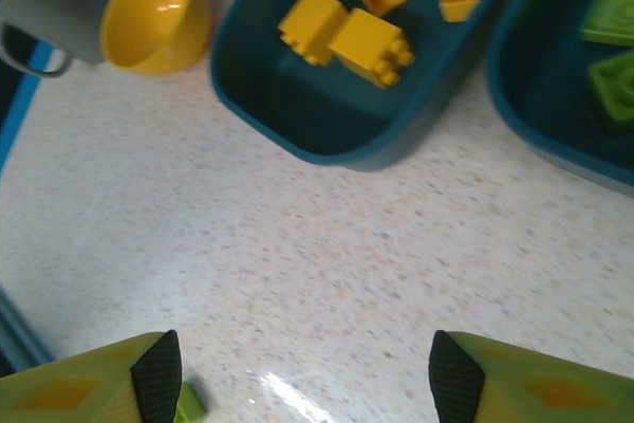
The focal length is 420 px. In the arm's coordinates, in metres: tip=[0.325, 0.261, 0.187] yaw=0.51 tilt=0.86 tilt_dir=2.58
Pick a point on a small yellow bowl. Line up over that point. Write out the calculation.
Small yellow bowl: pixel (156, 13)
Going straight down, the gripper lands at: (449, 327)
Offset right in the image ≈ -0.240 m
Offset up in the image ≈ 0.292 m
Image right, in the arm's axes = (cos(yaw), sin(yaw)) = (cos(0.51), sin(0.51)) = (0.873, 0.488)
Image up, in the arm's axes = (-sin(yaw), cos(yaw)) = (-0.488, 0.873)
Move = offset right * image right + offset up * image up = -0.240 * (0.873, 0.488) + 0.292 * (-0.488, 0.873) = (-0.352, 0.138) m
Goal = tip + move = (0.325, 0.261) + (-0.352, 0.138) = (-0.027, 0.399) m
Length of the move = sqrt((-0.352)^2 + 0.138^2) = 0.378 m
Already lined up (within 0.02 m)? 0.378 >= 0.02, so no
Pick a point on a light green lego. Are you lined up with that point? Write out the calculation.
Light green lego: pixel (186, 408)
Going straight down, the gripper lands at: (449, 327)
Offset right in the image ≈ -0.187 m
Offset up in the image ≈ -0.059 m
Image right, in the arm's axes = (cos(yaw), sin(yaw)) = (cos(0.51), sin(0.51)) = (0.873, 0.488)
Image up, in the arm's axes = (-sin(yaw), cos(yaw)) = (-0.488, 0.873)
Move = offset right * image right + offset up * image up = -0.187 * (0.873, 0.488) + (-0.059) * (-0.488, 0.873) = (-0.134, -0.143) m
Goal = tip + move = (0.325, 0.261) + (-0.134, -0.143) = (0.191, 0.118) m
Length of the move = sqrt((-0.134)^2 + (-0.143)^2) = 0.196 m
Lined up (within 0.02 m)? 0.196 >= 0.02, so no
